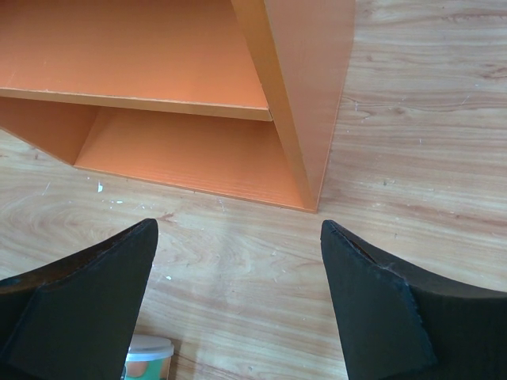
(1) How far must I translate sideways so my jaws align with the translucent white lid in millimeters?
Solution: left 85
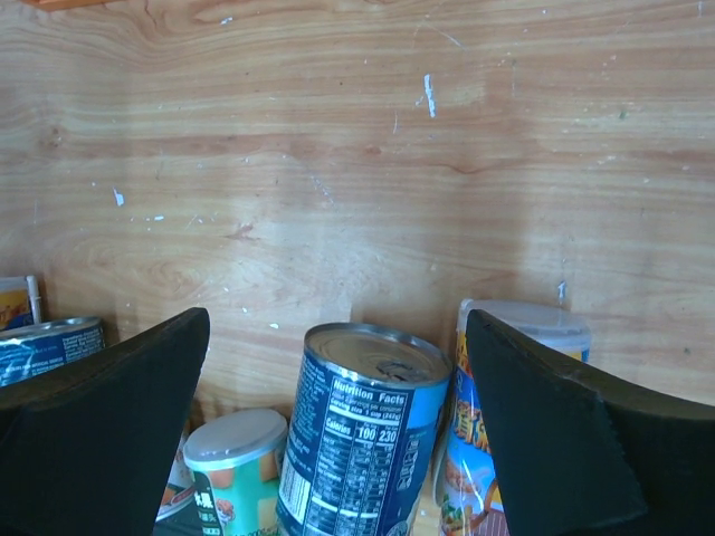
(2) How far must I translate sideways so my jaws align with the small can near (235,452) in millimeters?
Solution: left 66
